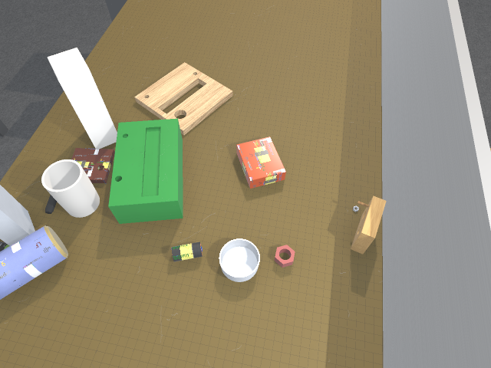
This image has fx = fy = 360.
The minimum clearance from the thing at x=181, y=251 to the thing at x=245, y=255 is 3.2 centimeters.
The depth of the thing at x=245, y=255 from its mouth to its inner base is 2.6 centimeters.
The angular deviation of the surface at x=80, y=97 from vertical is 0 deg.
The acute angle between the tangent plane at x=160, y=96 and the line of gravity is 90 deg.
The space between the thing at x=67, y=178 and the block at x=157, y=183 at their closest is 4.0 centimeters.
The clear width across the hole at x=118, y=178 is 1.3 centimeters.
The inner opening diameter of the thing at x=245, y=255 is 6.5 centimeters.
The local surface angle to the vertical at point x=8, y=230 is 0 deg.
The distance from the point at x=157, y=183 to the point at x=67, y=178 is 17.3 centimeters.
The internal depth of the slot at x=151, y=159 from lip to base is 0.6 centimeters.
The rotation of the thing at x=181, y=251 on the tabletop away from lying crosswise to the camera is 12 deg.
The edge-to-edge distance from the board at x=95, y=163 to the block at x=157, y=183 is 2.4 centimeters.
